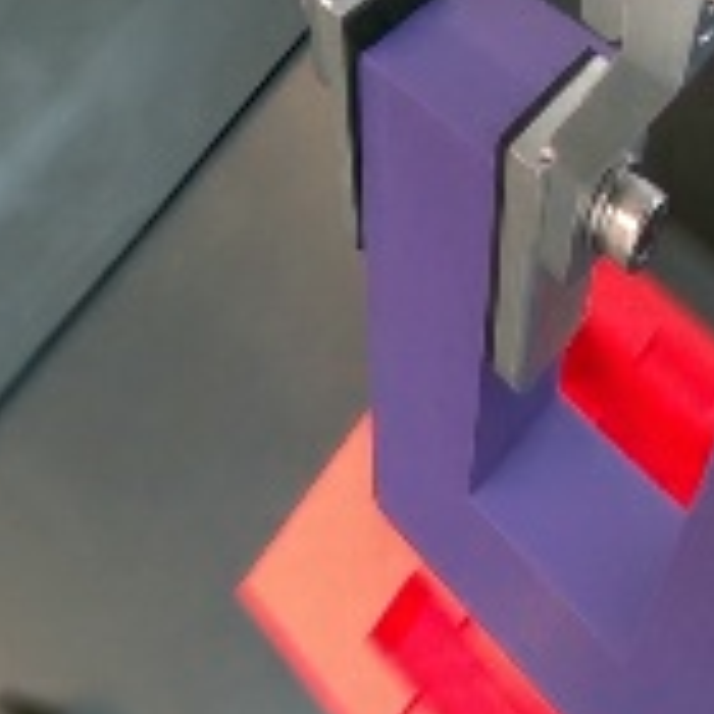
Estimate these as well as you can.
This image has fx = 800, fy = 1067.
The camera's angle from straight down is 30°.
